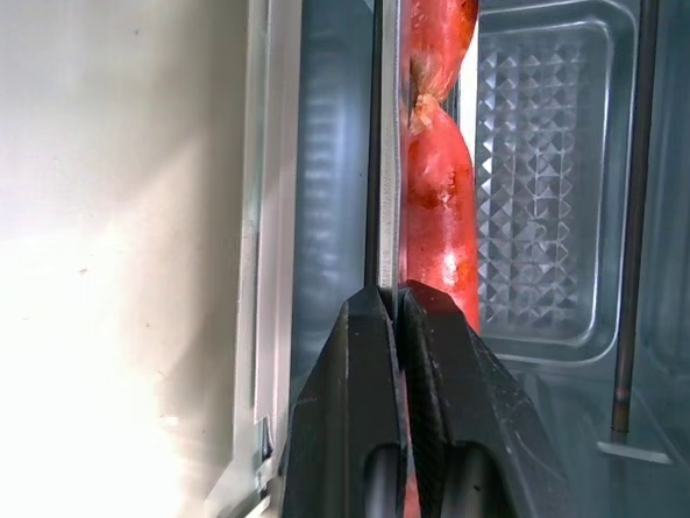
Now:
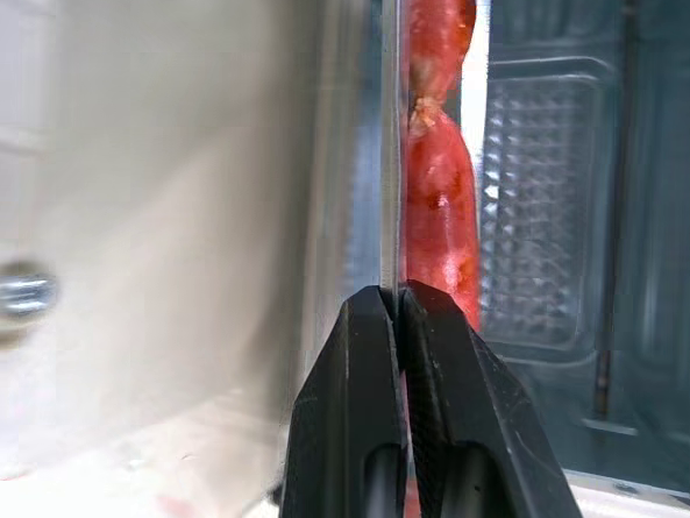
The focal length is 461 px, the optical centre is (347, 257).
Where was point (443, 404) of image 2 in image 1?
on the gripper
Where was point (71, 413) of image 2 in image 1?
out of view
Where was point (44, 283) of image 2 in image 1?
out of view
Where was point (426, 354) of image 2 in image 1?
on the gripper
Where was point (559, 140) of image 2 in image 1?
[564, 101]
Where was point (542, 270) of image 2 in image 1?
[548, 254]
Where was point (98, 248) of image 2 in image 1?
out of view
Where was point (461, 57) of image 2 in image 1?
moved
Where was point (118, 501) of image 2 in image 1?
out of view
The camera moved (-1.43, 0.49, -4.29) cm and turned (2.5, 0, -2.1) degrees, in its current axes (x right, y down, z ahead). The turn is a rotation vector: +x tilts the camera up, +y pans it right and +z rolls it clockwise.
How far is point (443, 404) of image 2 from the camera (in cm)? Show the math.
Match in image 1: it moves with the camera, so can't triangulate
Depth by eye ≈ 6.2 cm
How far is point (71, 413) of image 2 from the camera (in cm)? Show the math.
Match in image 1: out of view, so can't triangulate
Depth by eye ≈ 14.1 cm
